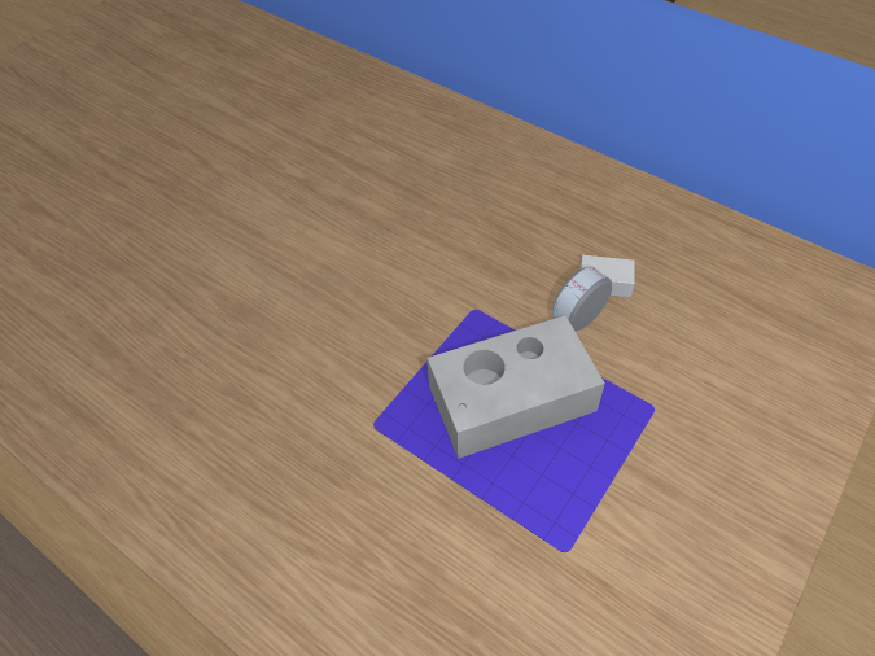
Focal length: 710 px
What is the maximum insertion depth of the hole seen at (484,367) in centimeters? 4.3 cm.
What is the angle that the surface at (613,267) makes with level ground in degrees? 0 degrees.
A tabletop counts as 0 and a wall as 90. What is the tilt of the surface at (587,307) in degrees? 89 degrees.
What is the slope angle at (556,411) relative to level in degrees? 90 degrees.
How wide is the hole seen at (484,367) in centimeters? 4.9 cm.
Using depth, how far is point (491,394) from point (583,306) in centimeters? 17.8 cm.
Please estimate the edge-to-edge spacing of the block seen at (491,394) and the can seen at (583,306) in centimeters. 0.8 cm.
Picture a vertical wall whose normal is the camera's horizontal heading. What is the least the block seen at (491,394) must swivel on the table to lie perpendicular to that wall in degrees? 74 degrees.
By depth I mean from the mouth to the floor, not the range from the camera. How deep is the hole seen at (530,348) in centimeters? 3.1 cm.
